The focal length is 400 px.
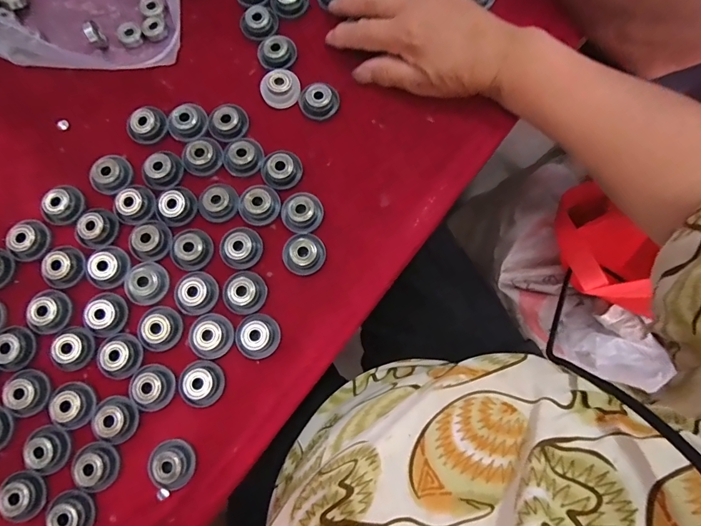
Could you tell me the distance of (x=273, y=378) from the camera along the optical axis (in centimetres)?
30.4

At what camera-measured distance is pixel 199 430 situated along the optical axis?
297 mm

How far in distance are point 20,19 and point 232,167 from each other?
0.857ft

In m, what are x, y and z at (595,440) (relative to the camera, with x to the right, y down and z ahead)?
(0.120, 0.087, 0.195)

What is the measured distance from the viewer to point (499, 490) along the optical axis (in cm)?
19.8

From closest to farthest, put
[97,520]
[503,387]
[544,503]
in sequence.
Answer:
[544,503] → [503,387] → [97,520]

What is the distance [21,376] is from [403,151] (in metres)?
0.342

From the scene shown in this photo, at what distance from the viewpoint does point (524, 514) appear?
0.171 metres

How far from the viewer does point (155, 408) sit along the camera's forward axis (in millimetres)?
298

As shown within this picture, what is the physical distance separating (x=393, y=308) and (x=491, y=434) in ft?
0.682

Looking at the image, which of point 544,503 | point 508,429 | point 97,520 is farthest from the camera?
point 97,520

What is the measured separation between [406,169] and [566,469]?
0.237 meters

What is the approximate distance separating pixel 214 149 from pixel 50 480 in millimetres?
277

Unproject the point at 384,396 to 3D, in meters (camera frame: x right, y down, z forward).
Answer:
(0.027, 0.106, 0.315)

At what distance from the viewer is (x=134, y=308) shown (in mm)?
314

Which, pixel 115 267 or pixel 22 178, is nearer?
pixel 115 267

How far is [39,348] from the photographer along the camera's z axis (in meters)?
0.310

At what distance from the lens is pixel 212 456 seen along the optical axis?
294 mm

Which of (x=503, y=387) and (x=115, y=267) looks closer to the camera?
(x=503, y=387)

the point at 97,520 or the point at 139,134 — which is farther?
the point at 139,134

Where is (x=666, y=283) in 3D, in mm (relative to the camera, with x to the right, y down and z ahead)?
(218, 14, 274)

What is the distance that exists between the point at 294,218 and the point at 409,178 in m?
0.102

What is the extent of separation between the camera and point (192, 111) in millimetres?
339
